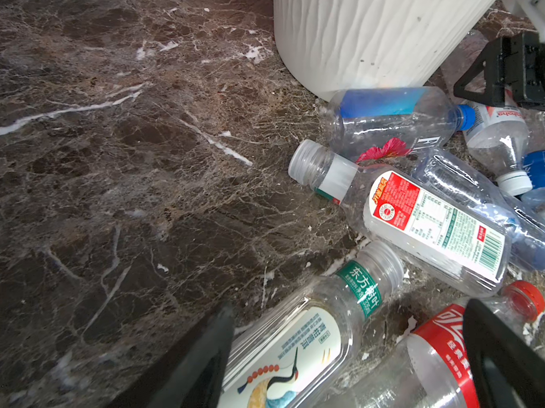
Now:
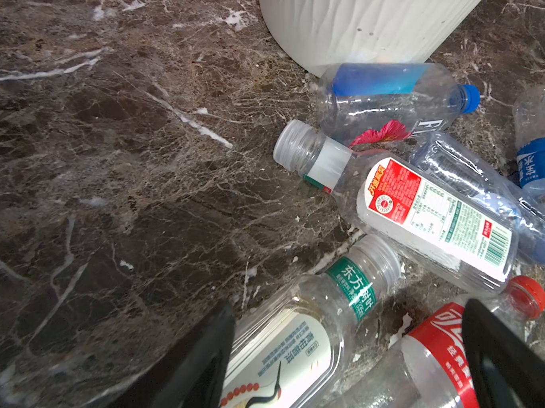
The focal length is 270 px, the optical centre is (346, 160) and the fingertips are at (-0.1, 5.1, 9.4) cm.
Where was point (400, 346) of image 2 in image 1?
[405, 343]
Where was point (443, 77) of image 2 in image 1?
[441, 99]
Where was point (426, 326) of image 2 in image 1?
[429, 325]
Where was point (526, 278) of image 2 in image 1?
[525, 283]
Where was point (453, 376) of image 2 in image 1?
[453, 367]
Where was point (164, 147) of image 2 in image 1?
[194, 165]
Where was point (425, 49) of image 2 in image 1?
[421, 75]
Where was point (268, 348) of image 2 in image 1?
[286, 335]
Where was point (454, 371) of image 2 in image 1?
[453, 363]
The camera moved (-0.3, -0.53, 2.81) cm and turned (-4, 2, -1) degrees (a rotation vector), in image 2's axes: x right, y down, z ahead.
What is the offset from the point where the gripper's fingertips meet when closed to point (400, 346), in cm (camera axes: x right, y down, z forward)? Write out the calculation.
In image 1: (405, 343)
Lens distortion: small
Without the rotation = (405, 343) rotated by (4, -2, 1) degrees = (390, 316)
Parallax in y = 316 - 346 = -30 px
Pixels from centre = 316 - 160 = 156 px
Depth = (focal length * move down - pixels from centre * move ahead) / parallax = (270 * (-0.53) - 156 * 2.81) / (-30) = (-143.1 - 438.36) / (-30) = -581.46 / (-30) = 19.4 cm
Right of the camera ≈ 3.9 cm
Down from the camera ≈ 12.6 cm
From the fingertips = (right, down, depth) - fingertips = (3.9, 12.6, 19.4) - (-0.1, 5.1, 9.4) = (4.0, 7.5, 10.0) cm
Would the fingertips close on that exact spot? no
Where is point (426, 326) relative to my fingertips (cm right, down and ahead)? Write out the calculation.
In image 1: (429, 325)
Lens distortion: small
Without the rotation = (429, 325) rotated by (4, -2, 1) degrees = (413, 300)
Parallax in y = 300 - 326 = -26 px
Pixels from centre = 300 - 160 = 140 px
Depth = (focal length * move down - pixels from centre * move ahead) / parallax = (270 * (-0.53) - 140 * 2.81) / (-26) = (-143.1 - 393.4) / (-26) = -536.5 / (-26) = 20.6 cm
Right of the camera ≈ 6.1 cm
Down from the camera ≈ 11.9 cm
From the fingertips = (right, down, depth) - fingertips = (6.1, 11.9, 20.6) - (-0.1, 5.1, 9.4) = (6.2, 6.8, 11.2) cm
Would the fingertips close on that exact spot? no
